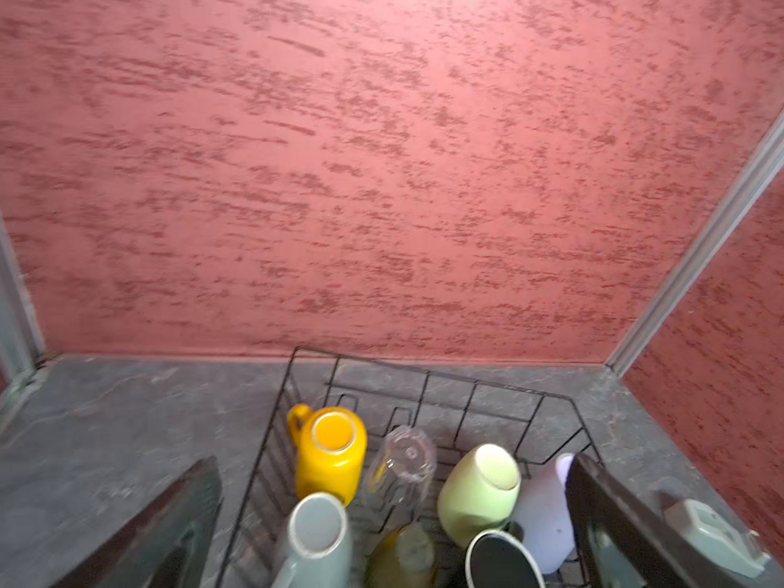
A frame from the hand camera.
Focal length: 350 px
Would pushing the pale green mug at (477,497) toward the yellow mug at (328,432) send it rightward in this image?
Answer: no
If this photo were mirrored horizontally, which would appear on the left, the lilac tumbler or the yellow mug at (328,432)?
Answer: the lilac tumbler
